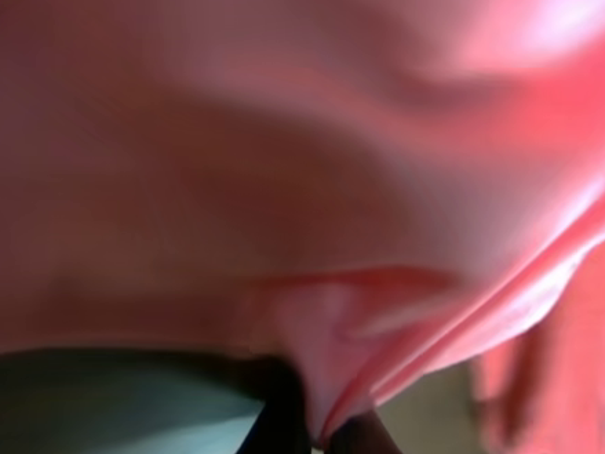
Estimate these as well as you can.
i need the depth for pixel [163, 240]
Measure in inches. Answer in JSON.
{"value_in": 2.9}

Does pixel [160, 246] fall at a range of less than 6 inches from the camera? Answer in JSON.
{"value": true}

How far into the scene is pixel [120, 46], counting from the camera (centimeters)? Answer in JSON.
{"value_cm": 6.1}

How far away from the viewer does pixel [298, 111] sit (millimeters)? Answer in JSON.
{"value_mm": 78}

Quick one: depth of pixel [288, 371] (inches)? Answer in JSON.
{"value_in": 3.4}

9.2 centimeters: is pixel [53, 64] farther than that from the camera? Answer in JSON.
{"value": false}

